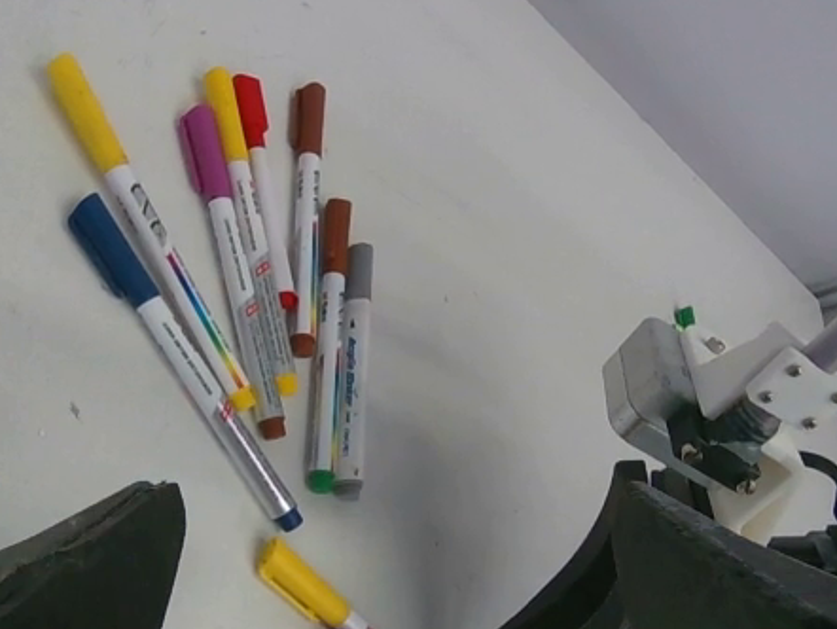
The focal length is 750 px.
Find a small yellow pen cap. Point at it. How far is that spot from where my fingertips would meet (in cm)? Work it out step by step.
Where the fingertips would meet: at (393, 497), depth: about 14.9 cm
Small yellow pen cap: at (74, 95), depth: about 26.4 cm
Forward = object depth - fingertip depth = 26.4 - 14.9 = 11.5 cm
Right of the fingertips: about -11.4 cm
Down from the fingertips: about -13.0 cm
Distance = sqrt(forward^2 + right^2 + down^2) = sqrt(11.5^2 + (-11.4)^2 + (-13.0)^2) = 20.8 cm
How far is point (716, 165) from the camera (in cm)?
73.9
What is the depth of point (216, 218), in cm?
29.7
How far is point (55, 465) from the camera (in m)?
0.236
